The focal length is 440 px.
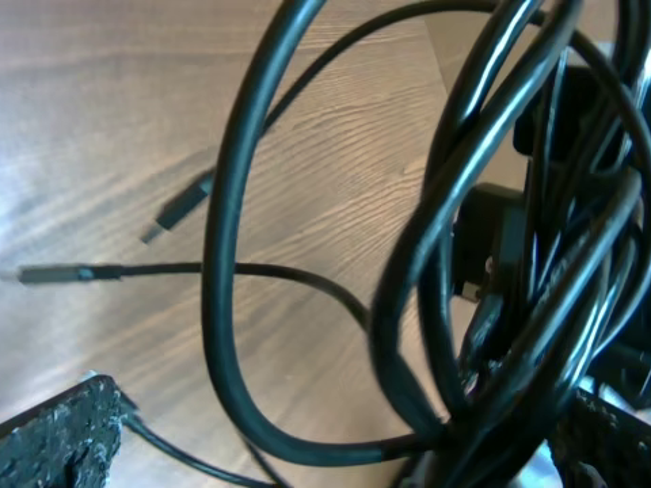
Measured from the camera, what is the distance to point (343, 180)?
1.978 feet

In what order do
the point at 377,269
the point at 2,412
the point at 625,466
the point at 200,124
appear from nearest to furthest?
the point at 625,466, the point at 2,412, the point at 200,124, the point at 377,269

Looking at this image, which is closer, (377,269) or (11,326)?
(11,326)

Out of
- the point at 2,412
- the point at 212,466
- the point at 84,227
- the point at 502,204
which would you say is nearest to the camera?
the point at 502,204

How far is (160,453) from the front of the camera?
1.236 ft

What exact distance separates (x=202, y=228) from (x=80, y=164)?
0.119 meters

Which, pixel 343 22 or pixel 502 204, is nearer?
pixel 502 204

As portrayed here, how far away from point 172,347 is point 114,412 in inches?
12.62

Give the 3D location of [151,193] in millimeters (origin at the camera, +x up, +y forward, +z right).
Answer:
(46, 402, -157)

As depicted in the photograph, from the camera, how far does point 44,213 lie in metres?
0.338

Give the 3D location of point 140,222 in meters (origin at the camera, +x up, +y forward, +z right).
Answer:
(0.018, 0.391, -0.162)

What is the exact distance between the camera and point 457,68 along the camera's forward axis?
33.65 inches

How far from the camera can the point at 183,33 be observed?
1.471 ft

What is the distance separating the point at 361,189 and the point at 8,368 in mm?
452

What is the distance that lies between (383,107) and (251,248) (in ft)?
1.174

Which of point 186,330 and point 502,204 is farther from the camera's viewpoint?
point 186,330

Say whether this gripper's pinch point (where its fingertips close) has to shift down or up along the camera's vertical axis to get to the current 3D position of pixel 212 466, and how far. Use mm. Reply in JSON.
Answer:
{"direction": "down", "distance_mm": 173}

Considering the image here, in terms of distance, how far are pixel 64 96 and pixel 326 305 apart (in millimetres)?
343

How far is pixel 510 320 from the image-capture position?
0.137 meters

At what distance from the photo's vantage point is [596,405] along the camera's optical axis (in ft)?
0.257

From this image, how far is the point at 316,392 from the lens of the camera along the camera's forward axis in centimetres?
51.6

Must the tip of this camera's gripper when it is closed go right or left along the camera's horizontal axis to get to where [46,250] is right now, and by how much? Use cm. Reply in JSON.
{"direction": "left", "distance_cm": 21.2}

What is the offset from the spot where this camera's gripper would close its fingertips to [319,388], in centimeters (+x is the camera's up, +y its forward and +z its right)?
(-13.7, 42.5, -0.9)

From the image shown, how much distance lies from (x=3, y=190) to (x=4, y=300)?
0.258 feet

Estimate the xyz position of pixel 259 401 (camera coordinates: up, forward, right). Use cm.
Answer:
(-16.3, 45.7, -6.8)

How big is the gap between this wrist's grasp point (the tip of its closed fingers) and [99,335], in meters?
0.319

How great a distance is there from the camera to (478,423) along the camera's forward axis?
0.085 metres
